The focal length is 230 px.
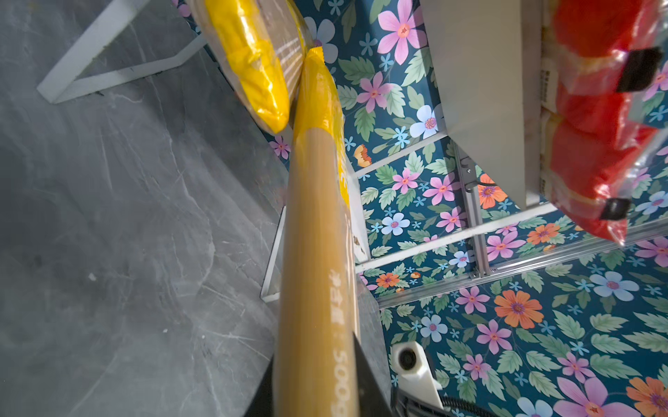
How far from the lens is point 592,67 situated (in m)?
0.116

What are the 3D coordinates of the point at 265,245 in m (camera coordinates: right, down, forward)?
(-0.091, 0.052, 0.383)

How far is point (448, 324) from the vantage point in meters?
0.810

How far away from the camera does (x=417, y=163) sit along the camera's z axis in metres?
0.607

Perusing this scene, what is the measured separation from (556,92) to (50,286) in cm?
34.8

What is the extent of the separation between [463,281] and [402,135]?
0.602 metres

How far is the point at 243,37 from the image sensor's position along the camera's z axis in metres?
0.111

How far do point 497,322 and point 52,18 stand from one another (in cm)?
109.1

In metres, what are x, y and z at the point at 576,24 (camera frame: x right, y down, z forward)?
(0.129, -0.087, 0.118)

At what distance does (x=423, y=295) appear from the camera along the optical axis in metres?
0.901

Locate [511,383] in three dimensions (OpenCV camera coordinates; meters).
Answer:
(0.529, 0.445, 0.642)

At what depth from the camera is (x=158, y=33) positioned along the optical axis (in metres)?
0.331

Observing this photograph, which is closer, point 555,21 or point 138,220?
point 555,21

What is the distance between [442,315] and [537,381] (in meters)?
0.267

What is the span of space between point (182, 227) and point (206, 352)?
12.4cm

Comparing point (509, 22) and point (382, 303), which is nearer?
point (509, 22)

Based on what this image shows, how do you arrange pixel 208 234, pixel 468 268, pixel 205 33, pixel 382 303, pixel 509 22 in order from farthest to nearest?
pixel 382 303 → pixel 468 268 → pixel 208 234 → pixel 509 22 → pixel 205 33

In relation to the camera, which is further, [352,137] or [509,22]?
[352,137]

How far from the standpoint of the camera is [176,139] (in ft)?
0.964

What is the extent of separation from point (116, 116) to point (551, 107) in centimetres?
37.2

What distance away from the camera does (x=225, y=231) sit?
31.4 cm

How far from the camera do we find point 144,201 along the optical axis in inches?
9.04

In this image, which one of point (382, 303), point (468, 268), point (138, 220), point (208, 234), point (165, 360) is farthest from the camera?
point (382, 303)
